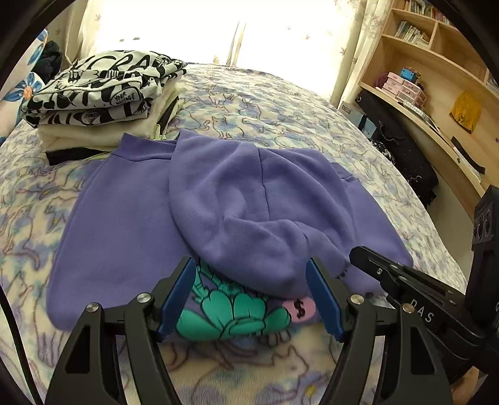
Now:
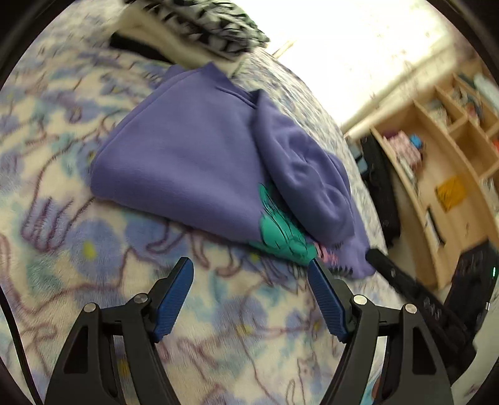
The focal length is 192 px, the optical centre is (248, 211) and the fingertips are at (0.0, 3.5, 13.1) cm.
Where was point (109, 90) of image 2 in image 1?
[52, 223]
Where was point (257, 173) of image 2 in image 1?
[183, 255]
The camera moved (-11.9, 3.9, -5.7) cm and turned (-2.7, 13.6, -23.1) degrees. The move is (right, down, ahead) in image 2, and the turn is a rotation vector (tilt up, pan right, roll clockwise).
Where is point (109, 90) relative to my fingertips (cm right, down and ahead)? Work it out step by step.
Match in image 1: (52, 223)
Lens distortion: too large to triangulate
Depth by eye ≈ 14.3 cm
Right of the camera ≈ -15.9 cm
Down from the camera ≈ -13.9 cm
From the fingertips = (right, down, depth) - fingertips = (-15.9, -13.9, 14.3) - (0.0, 3.5, 13.1) = (-15.9, -17.4, 1.2) cm
Between the fingers? no
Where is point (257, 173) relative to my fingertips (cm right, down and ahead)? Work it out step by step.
Match in image 1: (183, 255)
Lens distortion: small
With the camera's turn undone = (183, 255) rotated by (2.7, -13.6, 23.1) degrees = (116, 209)
Disparity in x = 116 - 257 = -141 px
Pixels from centre = 116 - 248 = -132 px
Depth = (focal length * move right - pixels from centre * move ahead) / disparity = (192 * (-11.9) - (-132) * (-5.7)) / (-141) = (-2284.8 - 752.4) / (-141) = -3037.2 / (-141) = 21.5 cm
Right of the camera = (x - centre x) * depth / focal length = (257 - 248) * 21.5 / 192 = 1.0 cm
Down from the camera = (y - centre y) * depth / focal length = (173 - 211) * 21.5 / 192 = -4.3 cm
From the fingertips = (right, down, depth) - fingertips = (1.0, -4.3, 21.5) - (0.0, 3.5, 13.1) = (1.0, -7.8, 8.4) cm
Between the fingers? no
